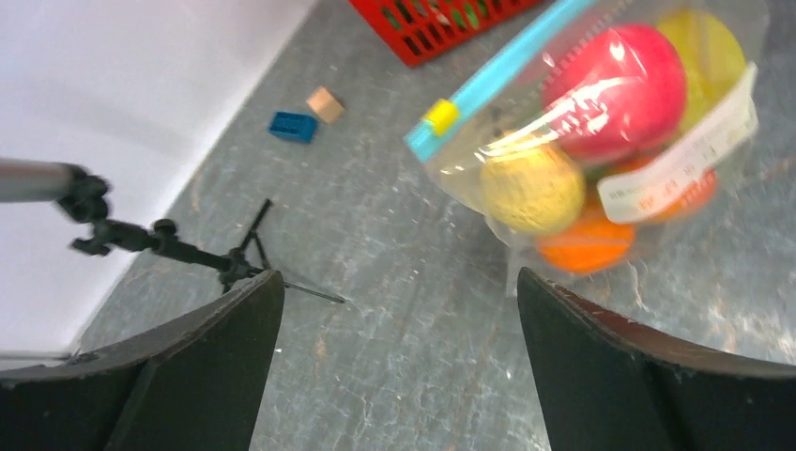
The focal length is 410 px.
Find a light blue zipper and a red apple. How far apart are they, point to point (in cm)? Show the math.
Light blue zipper: at (507, 63), depth: about 19.1 cm
Red apple: at (615, 91), depth: about 21.1 cm
Offset across the image: about 6.2 cm
Depth offset = 21.1 - 19.1 = 2.0 cm
Straight-line distance = sqrt(offset across the image^2 + depth offset^2) = sqrt(6.2^2 + 2.0^2) = 6.5 cm
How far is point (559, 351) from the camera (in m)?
0.110
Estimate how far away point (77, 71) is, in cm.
49.4
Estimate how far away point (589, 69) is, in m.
0.214
